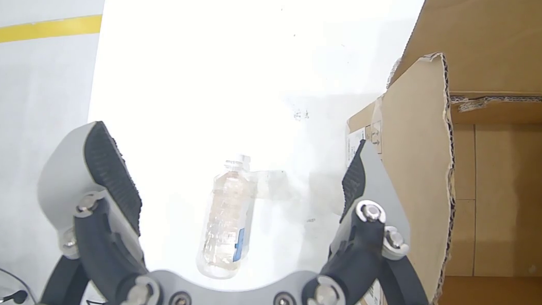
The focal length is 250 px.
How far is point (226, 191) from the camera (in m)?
0.412
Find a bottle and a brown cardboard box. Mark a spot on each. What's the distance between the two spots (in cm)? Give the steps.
Bottle: at (224, 233), depth ≈ 40.7 cm
Brown cardboard box: at (478, 95), depth ≈ 21.7 cm
Offset across the image ≈ 32.0 cm
Depth offset = 40.7 − 21.7 = 19.0 cm
Distance = √(offset across the image² + depth offset²) = √(32.0² + 19.0²) = 37.2 cm
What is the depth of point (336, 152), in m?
0.387
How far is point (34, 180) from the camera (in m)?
1.202
